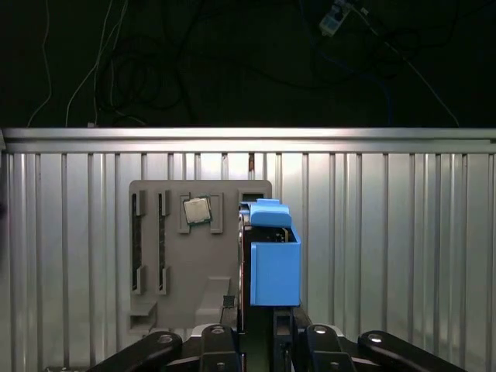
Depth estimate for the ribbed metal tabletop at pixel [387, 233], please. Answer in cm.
45.3 cm
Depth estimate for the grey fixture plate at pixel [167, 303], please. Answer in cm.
44.7 cm
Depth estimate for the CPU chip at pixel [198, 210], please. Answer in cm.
43.1 cm
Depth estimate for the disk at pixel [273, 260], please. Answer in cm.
11.7 cm
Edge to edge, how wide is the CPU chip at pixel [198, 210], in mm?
35 mm
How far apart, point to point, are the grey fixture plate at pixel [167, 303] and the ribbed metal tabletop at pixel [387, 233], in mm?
342 mm
